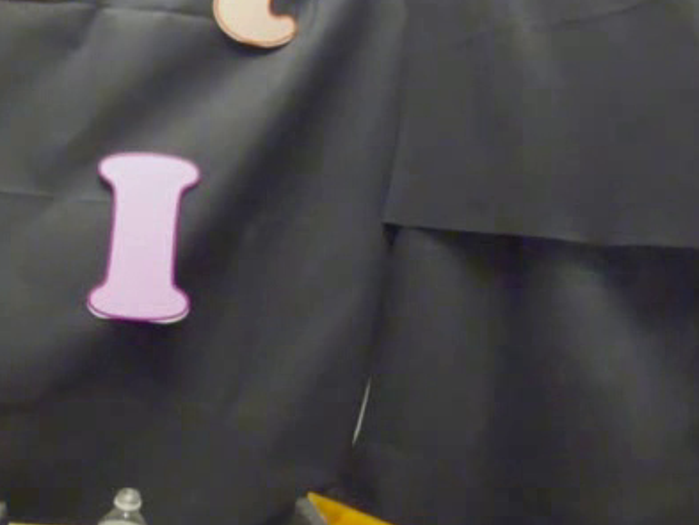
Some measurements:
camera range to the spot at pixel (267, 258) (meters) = 0.985
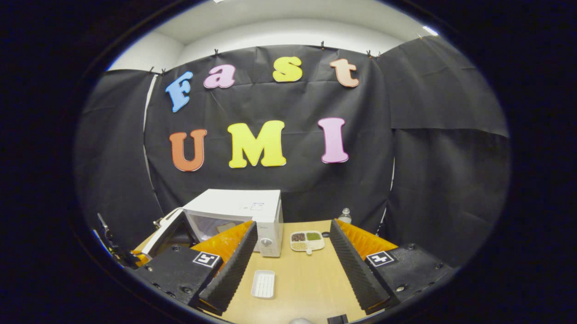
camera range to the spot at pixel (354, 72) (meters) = 0.768
